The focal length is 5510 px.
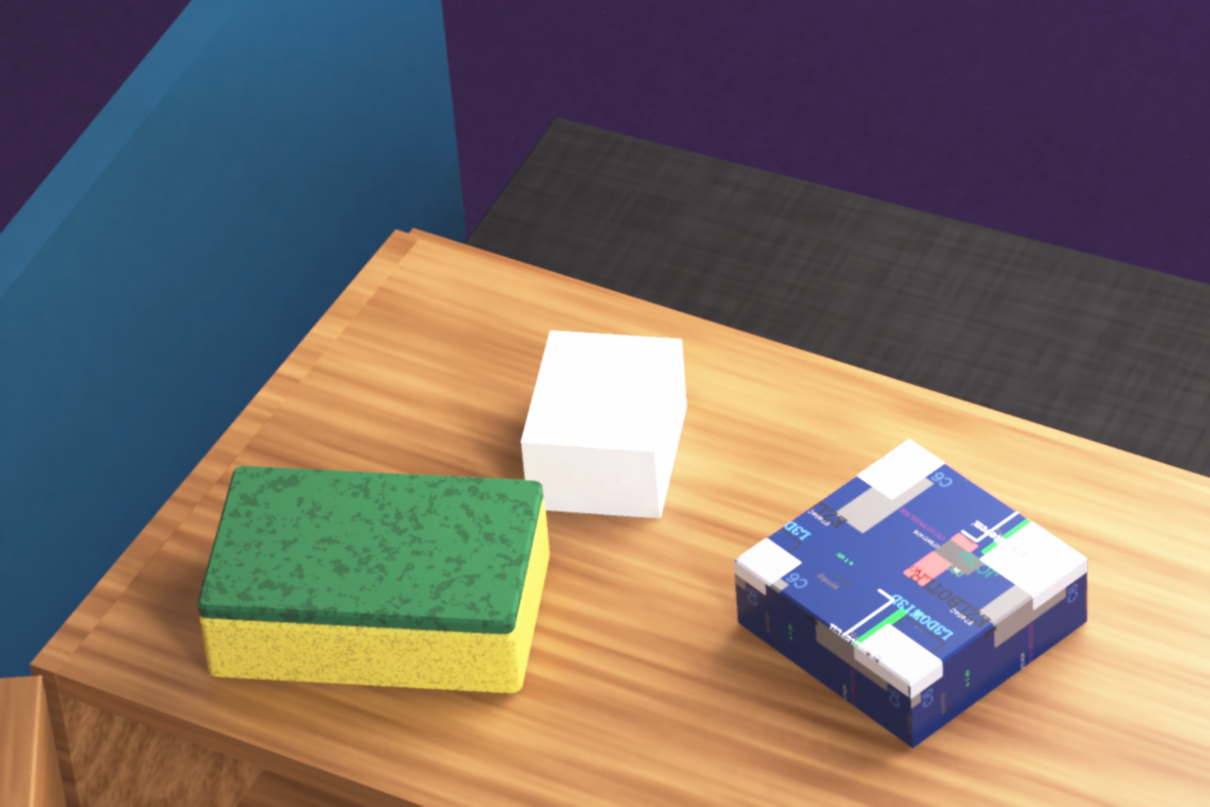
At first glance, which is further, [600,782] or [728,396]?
[728,396]

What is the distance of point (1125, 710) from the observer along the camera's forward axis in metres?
1.657

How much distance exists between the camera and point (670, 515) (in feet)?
5.681

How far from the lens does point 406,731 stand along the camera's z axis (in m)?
1.669

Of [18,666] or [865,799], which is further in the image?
[18,666]

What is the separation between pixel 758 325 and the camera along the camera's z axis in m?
2.417

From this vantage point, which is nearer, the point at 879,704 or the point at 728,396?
the point at 879,704

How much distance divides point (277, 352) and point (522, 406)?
27.67 inches

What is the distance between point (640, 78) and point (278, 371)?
221.7 centimetres

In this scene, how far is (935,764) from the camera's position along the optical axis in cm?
164.5

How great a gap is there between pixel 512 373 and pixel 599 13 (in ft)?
7.494

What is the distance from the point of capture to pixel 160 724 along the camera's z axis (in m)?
1.687

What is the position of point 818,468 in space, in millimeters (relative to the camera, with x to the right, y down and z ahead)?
(67, 20, 1743)

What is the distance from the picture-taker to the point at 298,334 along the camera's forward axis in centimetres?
248.1

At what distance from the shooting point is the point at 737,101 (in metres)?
3.968

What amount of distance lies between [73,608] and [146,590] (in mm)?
625

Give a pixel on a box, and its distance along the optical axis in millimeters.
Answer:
(911, 592), 1659 millimeters

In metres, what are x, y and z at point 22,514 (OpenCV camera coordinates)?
(-0.241, 0.046, 2.275)

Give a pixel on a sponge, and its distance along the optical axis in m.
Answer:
[374,578], 1.673 m
